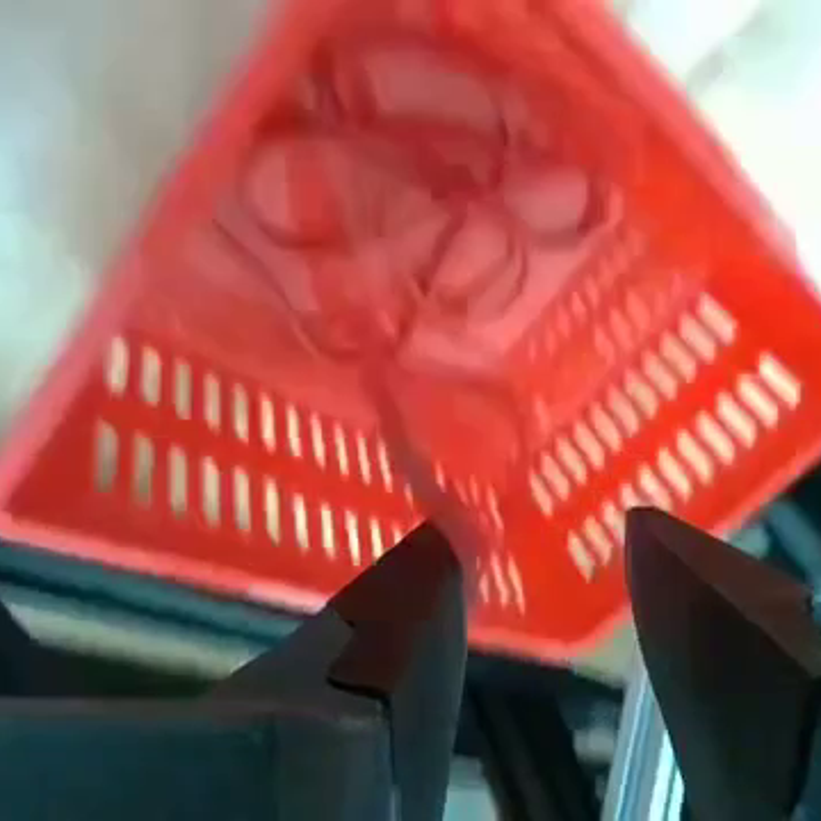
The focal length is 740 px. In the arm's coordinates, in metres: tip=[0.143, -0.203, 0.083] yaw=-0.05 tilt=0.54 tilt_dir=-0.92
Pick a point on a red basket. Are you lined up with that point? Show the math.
Red basket: pixel (459, 220)
Where the gripper would land: (382, 263)
Error right in the picture: about 0.018 m
Error up in the picture: about 0.007 m
Picture right, in the arm's axes = (cos(yaw), sin(yaw)) = (cos(-0.05), sin(-0.05)) = (0.999, -0.050)
Picture up, in the arm's axes = (-sin(yaw), cos(yaw)) = (0.050, 0.999)
Move = error right * picture right + error up * picture up = 0.018 * (0.999, -0.050) + 0.007 * (0.050, 0.999) = (0.018, 0.006) m
Goal = tip + move = (0.143, -0.203) + (0.018, 0.006) = (0.161, -0.197) m
Length of the move = sqrt(0.018^2 + 0.006^2) = 0.019 m
Lined up (within 0.02 m)? 0.019 < 0.02, so yes
